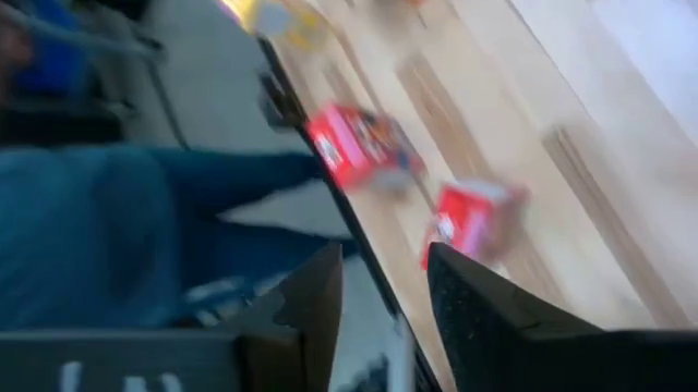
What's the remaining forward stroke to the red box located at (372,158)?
about 20.7 centimeters

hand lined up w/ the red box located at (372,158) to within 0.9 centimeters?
no

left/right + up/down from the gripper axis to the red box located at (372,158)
right by 0.8 centimeters / down by 2.1 centimeters

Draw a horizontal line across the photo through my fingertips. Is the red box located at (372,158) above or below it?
above

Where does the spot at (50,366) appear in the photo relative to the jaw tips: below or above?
below

